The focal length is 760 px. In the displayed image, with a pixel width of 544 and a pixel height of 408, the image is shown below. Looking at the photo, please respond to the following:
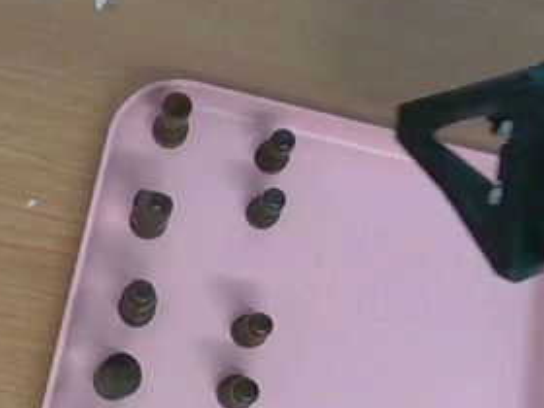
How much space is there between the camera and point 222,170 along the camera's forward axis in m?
0.356

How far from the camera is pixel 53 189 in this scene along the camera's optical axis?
13.23 inches

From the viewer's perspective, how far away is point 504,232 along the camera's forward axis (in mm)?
245

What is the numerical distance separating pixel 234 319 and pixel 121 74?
0.418ft

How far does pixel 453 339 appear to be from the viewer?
0.361 meters

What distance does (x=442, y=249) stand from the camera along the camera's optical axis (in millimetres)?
372

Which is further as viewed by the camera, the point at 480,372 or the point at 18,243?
the point at 480,372

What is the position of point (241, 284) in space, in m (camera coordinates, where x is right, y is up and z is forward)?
(-0.014, -0.037, 0.343)

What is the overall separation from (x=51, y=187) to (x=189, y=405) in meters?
0.115

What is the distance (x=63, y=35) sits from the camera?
35.8 centimetres

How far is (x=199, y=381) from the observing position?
1.069 ft

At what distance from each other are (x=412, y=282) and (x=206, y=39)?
153mm

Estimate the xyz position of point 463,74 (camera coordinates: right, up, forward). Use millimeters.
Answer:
(96, 65, 404)

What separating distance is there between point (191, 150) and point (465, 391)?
167 mm

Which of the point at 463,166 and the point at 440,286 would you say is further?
the point at 440,286

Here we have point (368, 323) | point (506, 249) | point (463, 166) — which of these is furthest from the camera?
point (368, 323)

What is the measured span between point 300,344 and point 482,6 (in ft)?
0.679

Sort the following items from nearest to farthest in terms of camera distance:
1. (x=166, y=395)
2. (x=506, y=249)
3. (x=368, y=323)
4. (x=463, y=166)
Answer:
(x=506, y=249) → (x=463, y=166) → (x=166, y=395) → (x=368, y=323)

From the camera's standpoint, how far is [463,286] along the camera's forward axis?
36.9cm

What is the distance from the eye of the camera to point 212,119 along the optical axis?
0.361 metres

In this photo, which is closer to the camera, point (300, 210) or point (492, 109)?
point (492, 109)

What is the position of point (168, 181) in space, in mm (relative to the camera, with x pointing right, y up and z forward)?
(-48, 10, 348)

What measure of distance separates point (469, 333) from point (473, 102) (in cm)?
14.4
